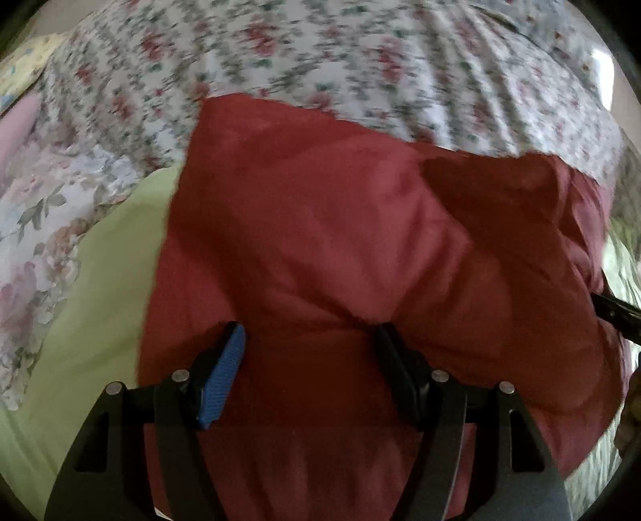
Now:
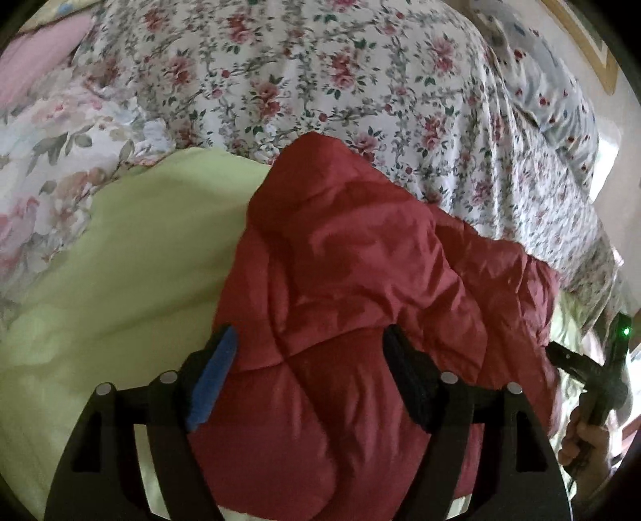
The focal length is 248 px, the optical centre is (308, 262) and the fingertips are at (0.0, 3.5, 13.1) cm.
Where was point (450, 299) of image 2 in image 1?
[452, 258]
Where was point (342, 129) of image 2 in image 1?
[288, 96]
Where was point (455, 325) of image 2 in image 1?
[463, 291]
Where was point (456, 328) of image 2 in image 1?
[466, 294]
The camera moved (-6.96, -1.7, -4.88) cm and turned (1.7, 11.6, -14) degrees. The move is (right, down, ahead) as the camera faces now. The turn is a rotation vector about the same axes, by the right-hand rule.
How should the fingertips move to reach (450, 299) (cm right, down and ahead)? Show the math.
In image 1: (452, 258)
Lens distortion: too large to triangulate
Estimated depth ≈ 16.3 cm
Right of the camera ≈ 10.7 cm
Down from the camera ≈ 2.8 cm
From the fingertips = (right, down, depth) − fingertips = (10.7, 2.8, 16.3) − (0.0, 3.5, 13.1) = (10.7, -0.7, 3.2) cm
Is that point where the fingertips would close? no
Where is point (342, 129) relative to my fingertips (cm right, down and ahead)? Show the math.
In image 1: (288, 96)
Lens distortion: significant, but it mostly cancels in the depth
Without the rotation = (288, 96) rotated by (-1.7, -11.6, 14) degrees = (278, 97)
Shift in x = 278 − 342 = -64 px
Pixels from centre = 278 − 308 = -30 px
Depth = (focal length × move right − pixels from centre × move ahead) / shift = (248 × (-6.96) − (-30) × (-4.88)) / (-64) = (-1726.08 − 146.4) / (-64) = -1872.48 / (-64) = 29.3 cm
Right of the camera ≈ 4.5 cm
Down from the camera ≈ -17.6 cm
From the fingertips = (right, down, depth) − fingertips = (4.5, -17.6, 29.3) − (0.0, 3.5, 13.1) = (4.5, -21.1, 16.2) cm
Is that point where the fingertips would close? no
